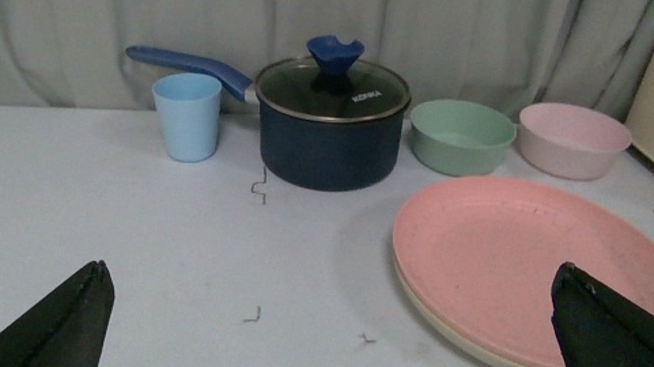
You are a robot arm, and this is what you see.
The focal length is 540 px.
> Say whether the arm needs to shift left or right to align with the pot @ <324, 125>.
Right
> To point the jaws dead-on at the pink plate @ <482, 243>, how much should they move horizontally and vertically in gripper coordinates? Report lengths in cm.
Right 18.3 cm, then down 24.7 cm
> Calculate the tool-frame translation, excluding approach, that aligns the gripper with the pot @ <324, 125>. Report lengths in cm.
Right 4.3 cm, then down 17.3 cm
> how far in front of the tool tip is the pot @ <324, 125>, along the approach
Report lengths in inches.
Approx. 15.6 in
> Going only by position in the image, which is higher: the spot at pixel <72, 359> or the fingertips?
The fingertips
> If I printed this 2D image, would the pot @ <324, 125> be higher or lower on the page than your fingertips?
Higher
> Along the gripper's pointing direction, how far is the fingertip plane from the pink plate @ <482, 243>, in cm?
Approx. 30.7 cm
